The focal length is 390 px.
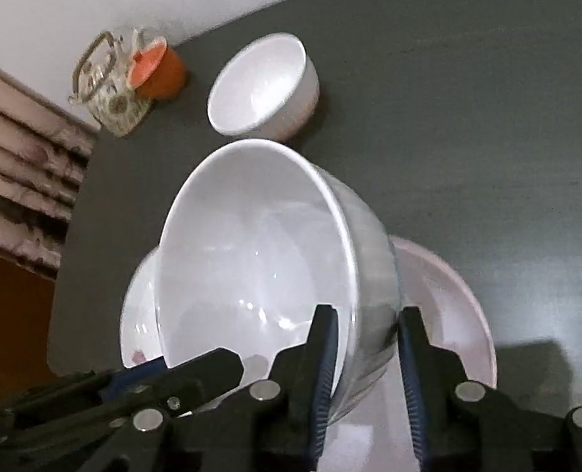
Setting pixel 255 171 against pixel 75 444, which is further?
pixel 255 171

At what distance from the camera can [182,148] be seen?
0.473 m

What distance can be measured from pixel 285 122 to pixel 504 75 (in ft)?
0.621

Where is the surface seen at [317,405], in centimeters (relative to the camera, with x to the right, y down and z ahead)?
(0.5, 3.7, 8.0)

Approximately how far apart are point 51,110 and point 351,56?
3.035ft

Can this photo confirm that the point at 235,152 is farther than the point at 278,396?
Yes

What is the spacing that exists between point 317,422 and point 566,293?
0.207m

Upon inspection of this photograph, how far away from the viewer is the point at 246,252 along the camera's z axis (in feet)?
0.598

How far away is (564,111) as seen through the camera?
22.5cm

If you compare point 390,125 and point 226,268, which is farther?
point 390,125

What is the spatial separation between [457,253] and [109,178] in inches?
21.17

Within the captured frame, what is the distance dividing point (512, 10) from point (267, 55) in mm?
245

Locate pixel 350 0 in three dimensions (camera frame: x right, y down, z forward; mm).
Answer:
(59, -278, 393)

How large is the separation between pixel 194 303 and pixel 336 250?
71mm

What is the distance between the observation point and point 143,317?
14.40 inches

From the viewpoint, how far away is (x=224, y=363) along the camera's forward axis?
0.514 feet

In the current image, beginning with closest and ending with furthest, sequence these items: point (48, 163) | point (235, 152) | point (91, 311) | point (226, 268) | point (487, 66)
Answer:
point (235, 152)
point (226, 268)
point (487, 66)
point (91, 311)
point (48, 163)

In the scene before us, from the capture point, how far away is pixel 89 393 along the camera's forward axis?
155mm

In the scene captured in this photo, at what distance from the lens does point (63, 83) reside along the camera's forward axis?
31.16 inches

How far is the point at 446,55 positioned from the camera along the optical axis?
298 millimetres

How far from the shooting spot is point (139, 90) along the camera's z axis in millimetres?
493

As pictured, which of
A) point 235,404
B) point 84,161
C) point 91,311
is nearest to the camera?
point 235,404

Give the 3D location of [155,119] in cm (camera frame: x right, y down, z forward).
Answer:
(-21.3, -17.1, 54.7)
